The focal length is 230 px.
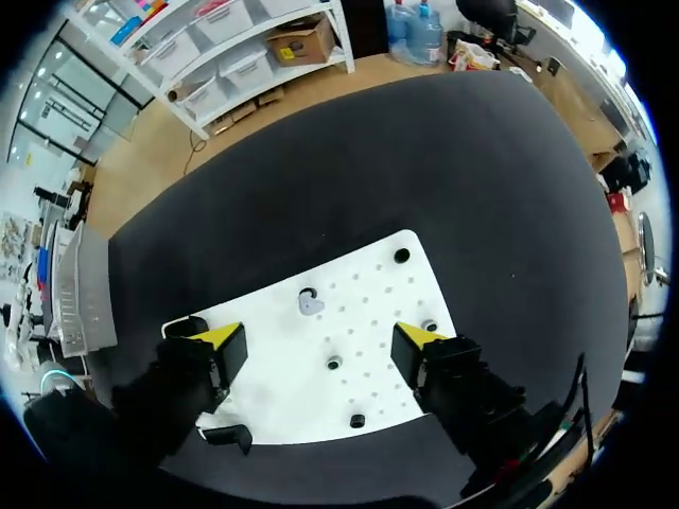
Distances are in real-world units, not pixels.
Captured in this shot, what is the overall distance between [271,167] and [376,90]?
0.159m

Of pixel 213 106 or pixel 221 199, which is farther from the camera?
pixel 213 106

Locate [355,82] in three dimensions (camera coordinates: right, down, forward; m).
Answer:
(0.191, -1.069, 1.153)

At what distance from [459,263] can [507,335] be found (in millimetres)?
86

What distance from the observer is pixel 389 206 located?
189 mm

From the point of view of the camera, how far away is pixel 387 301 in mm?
168

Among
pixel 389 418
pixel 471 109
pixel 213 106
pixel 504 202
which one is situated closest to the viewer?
pixel 389 418

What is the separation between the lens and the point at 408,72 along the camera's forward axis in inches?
42.92

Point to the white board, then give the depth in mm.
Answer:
(361,317), 170 mm

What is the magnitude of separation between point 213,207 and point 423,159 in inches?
9.06

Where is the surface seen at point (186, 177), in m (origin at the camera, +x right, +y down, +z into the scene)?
(-0.195, -0.097, 0.258)

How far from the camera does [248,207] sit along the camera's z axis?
22.1 cm

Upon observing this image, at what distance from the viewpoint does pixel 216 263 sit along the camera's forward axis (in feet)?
0.709

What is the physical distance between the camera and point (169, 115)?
63.53 inches

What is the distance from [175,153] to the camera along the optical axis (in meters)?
1.409

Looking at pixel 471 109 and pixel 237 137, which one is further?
pixel 237 137

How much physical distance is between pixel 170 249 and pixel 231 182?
0.394ft

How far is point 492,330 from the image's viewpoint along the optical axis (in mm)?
146
